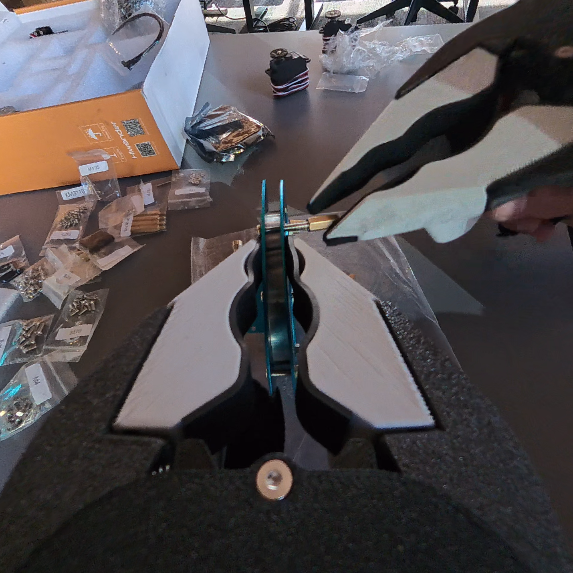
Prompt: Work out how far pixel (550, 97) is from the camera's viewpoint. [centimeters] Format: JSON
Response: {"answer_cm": 13.2}

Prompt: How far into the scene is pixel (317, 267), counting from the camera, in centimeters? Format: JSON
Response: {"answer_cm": 11.1}

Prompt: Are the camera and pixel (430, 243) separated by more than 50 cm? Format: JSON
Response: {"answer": false}

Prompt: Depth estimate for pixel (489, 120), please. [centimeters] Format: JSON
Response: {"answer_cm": 14.7}

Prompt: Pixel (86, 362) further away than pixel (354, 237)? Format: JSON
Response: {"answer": true}

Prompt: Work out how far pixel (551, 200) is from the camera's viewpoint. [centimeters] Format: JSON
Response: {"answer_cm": 16.8}

